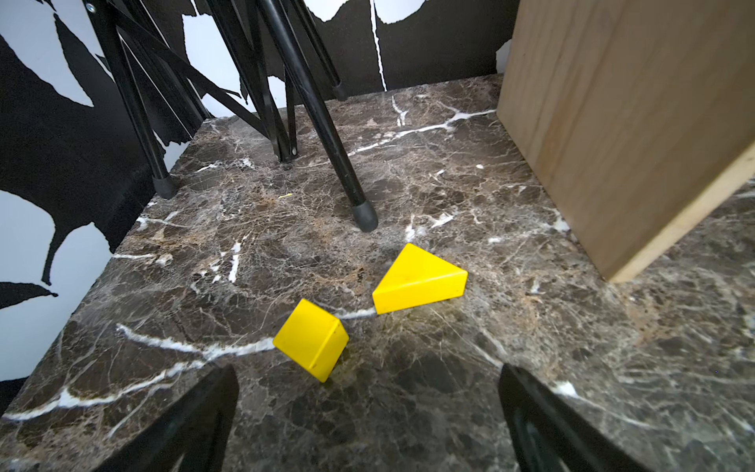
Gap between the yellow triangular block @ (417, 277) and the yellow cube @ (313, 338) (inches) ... 1
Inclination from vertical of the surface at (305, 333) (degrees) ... 82
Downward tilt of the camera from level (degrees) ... 51
